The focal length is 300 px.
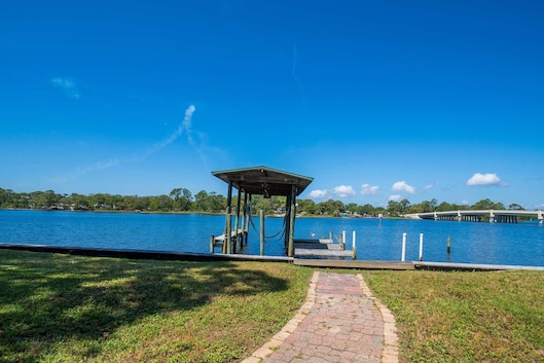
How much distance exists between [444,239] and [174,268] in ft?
113

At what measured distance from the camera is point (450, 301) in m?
4.97

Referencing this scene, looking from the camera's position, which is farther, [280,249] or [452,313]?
[280,249]

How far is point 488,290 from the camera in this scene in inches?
223

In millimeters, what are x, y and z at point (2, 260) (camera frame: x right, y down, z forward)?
(-5833, 1740, 6310)

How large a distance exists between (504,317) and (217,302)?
4228 millimetres

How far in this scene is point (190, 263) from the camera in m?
7.37

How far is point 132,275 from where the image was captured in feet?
17.9

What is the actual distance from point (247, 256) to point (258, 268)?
1.58 m

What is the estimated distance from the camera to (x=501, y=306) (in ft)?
15.3

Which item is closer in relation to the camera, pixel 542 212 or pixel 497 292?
pixel 497 292

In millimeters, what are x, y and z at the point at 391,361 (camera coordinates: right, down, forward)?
(1250, 1902, 3028)

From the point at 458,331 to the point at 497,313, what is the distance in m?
1.20

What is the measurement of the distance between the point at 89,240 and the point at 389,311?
79.4 ft

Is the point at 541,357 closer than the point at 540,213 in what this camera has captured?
Yes

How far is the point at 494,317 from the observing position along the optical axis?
13.9 ft

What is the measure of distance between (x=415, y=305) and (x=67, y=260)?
736 cm

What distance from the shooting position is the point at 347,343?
3446 mm

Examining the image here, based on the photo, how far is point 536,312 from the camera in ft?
14.7

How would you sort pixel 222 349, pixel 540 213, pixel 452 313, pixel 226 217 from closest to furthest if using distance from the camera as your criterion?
1. pixel 222 349
2. pixel 452 313
3. pixel 226 217
4. pixel 540 213

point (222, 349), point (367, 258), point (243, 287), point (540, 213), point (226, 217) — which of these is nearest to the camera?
point (222, 349)

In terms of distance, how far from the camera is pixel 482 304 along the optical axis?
189 inches

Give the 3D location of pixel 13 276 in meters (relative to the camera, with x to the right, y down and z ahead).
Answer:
(-4.37, 1.62, 4.92)
